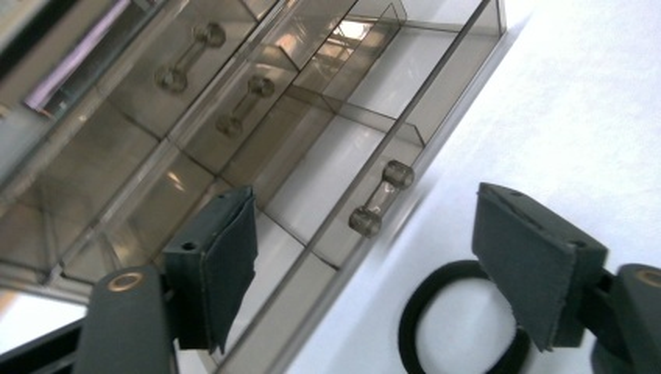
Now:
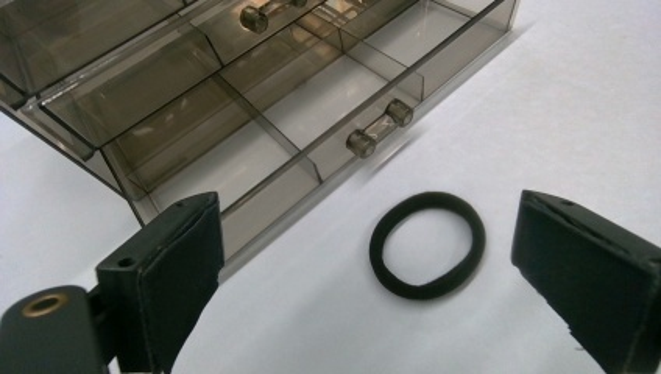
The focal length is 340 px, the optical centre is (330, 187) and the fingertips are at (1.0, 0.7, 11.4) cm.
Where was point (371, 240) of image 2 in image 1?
[399, 330]
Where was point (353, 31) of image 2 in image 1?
[336, 93]
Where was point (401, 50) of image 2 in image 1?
[390, 96]
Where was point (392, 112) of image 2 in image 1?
[390, 178]
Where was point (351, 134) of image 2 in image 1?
[352, 215]
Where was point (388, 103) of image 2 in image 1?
[384, 168]
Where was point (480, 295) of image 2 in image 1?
out of view
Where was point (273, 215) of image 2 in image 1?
[296, 320]
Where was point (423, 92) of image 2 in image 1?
[422, 139]
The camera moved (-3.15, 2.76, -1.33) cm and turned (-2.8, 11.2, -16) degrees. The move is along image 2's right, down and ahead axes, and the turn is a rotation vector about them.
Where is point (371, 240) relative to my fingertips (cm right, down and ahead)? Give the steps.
Match in image 1: (399, 330)
Lens distortion: small
With the camera's turn undone = (399, 330) rotated by (2.8, -11.2, 16) degrees = (293, 314)
Shift in x = 293 − 371 = -78 px
Pixels from centre = 293 − 330 = -37 px
Depth = (focal length × move right − pixels from centre × move ahead) / shift = (340 × (-3.15) − (-37) × (-1.33)) / (-78) = (-1071 − 49.21) / (-78) = -1120.21 / (-78) = 14.4 cm
Right of the camera = (x − centre x) × depth / focal length = (371 − 330) × 14.4 / 340 = 1.7 cm
Down from the camera = (y − centre y) × depth / focal length = (240 − 187) × 14.4 / 340 = 2.2 cm
From the fingertips = (right, down, depth) − fingertips = (1.7, 2.2, 14.4) − (1.0, 0.7, 11.4) = (0.7, 1.5, 3.0) cm
Between the fingers? no
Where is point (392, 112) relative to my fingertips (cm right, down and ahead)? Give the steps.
Match in image 1: (390, 178)
Lens distortion: small
With the camera's turn undone = (390, 178) rotated by (2.8, -11.2, 16) degrees = (326, 169)
Shift in x = 326 − 392 = -66 px
Pixels from centre = 326 − 330 = -4 px
Depth = (focal length × move right − pixels from centre × move ahead) / shift = (340 × (-3.15) − (-4) × (-1.33)) / (-66) = (-1071 − 5.32) / (-66) = -1076.32 / (-66) = 16.3 cm
Right of the camera = (x − centre x) × depth / focal length = (392 − 330) × 16.3 / 340 = 3.0 cm
Down from the camera = (y − centre y) × depth / focal length = (112 − 187) × 16.3 / 340 = -3.6 cm
From the fingertips = (right, down, depth) − fingertips = (3.0, -3.6, 16.3) − (1.0, 0.7, 11.4) = (2.0, -4.3, 4.9) cm
Between the fingers? no
